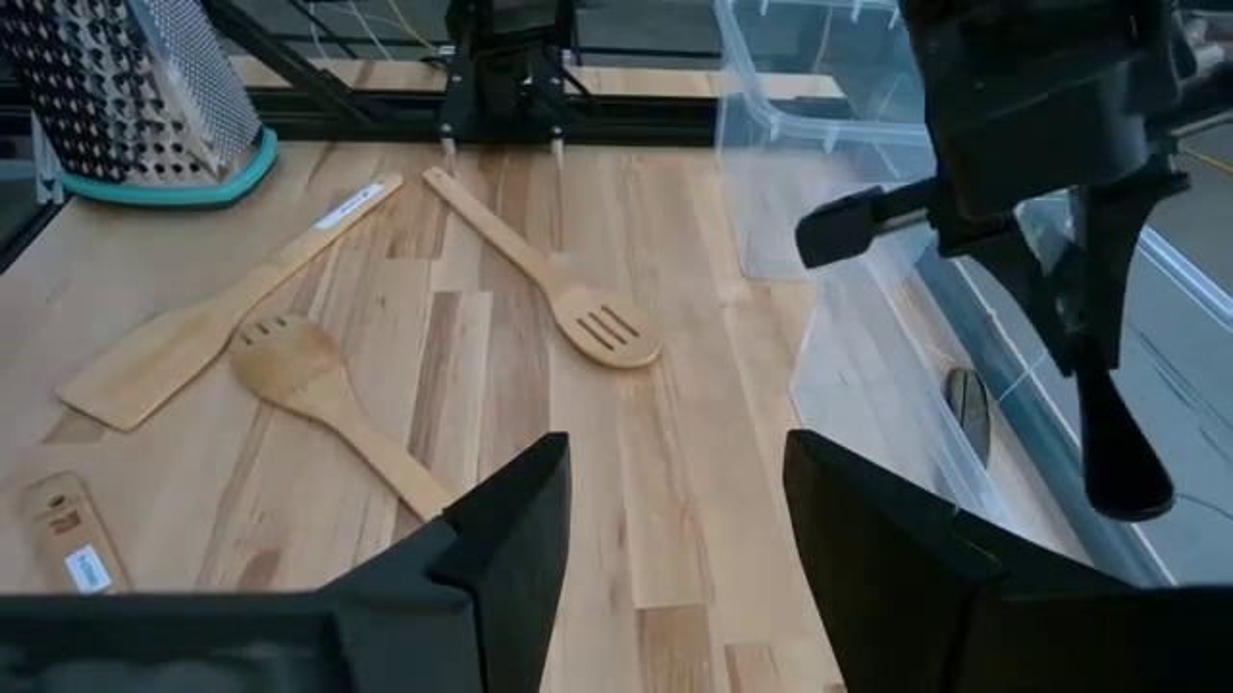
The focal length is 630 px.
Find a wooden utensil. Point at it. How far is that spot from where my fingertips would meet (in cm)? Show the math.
Where the fingertips would meet: pixel (689, 455), depth ≈ 10.9 cm
Wooden utensil: pixel (135, 376), depth ≈ 40.3 cm
Ahead = object depth − fingertip depth = 40.3 − 10.9 = 29.4 cm
Right of the fingertips ≈ -33.2 cm
Down from the fingertips ≈ 0.0 cm
Distance = √(ahead² + right² + down²) = √(29.4² + (-33.2)² + 0.0²) = 44.3 cm
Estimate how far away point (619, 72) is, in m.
0.759
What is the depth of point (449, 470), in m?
0.382
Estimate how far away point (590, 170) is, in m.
0.622
